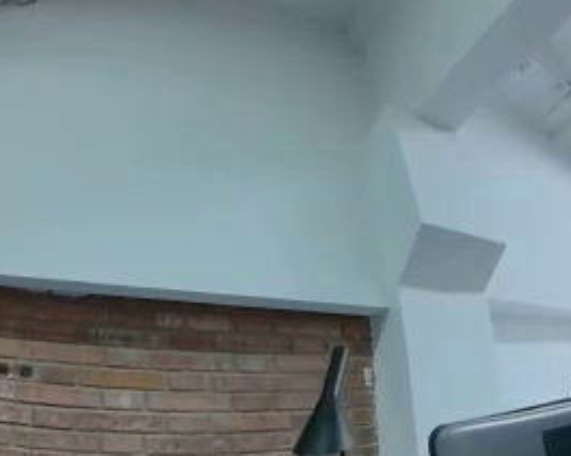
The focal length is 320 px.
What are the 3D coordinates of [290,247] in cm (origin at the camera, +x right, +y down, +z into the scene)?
(1.6, 5.7, 97.4)

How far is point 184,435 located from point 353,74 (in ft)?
5.612

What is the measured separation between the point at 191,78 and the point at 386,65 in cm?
87.6

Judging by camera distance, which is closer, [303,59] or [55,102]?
[55,102]

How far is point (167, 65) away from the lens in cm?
122.5

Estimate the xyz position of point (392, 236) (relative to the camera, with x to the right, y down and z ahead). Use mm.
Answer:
(341, 21, 1018)

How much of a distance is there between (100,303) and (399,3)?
1.779 meters

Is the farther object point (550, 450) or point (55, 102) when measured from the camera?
point (55, 102)

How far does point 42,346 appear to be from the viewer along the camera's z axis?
0.732 m

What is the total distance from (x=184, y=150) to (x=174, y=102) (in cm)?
23.1

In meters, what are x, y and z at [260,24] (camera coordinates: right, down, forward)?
(-0.130, -1.040, 1.598)

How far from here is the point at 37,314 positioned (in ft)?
2.527

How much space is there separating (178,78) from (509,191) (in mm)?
1710

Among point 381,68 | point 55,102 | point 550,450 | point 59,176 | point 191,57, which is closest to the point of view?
point 550,450

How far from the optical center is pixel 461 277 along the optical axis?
1.016 meters

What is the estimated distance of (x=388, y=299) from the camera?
3.233 feet

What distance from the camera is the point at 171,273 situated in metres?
0.818

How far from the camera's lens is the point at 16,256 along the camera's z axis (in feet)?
2.326

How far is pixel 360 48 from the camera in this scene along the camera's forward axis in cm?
174.4

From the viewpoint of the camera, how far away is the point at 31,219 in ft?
2.527

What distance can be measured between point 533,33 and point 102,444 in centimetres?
181.1

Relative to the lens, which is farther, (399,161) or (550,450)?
(399,161)

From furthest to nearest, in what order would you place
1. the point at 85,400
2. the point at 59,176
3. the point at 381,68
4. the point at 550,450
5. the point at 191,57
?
the point at 381,68
the point at 191,57
the point at 59,176
the point at 85,400
the point at 550,450
